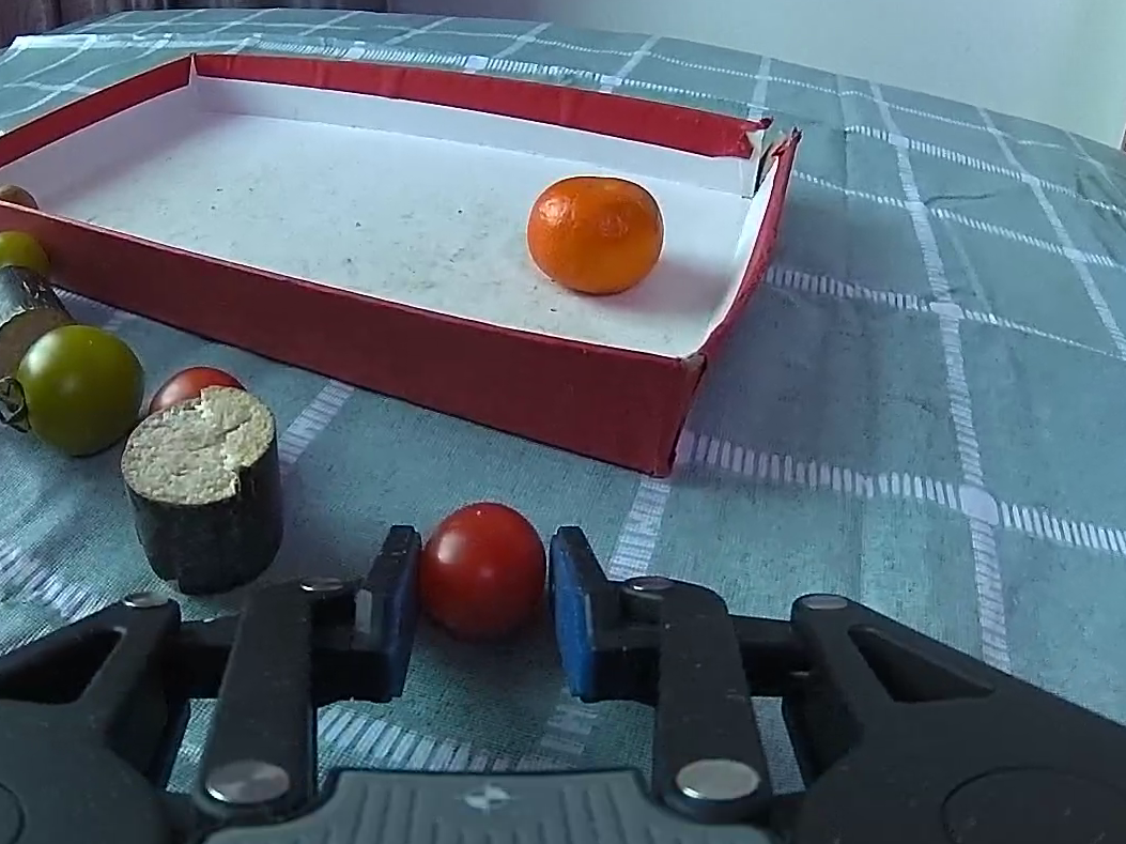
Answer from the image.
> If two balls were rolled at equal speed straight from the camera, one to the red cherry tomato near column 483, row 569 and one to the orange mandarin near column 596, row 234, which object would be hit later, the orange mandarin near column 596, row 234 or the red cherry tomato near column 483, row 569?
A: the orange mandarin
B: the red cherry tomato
A
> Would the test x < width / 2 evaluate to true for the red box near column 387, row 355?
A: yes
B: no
A
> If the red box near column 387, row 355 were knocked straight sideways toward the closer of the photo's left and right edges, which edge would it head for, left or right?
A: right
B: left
B
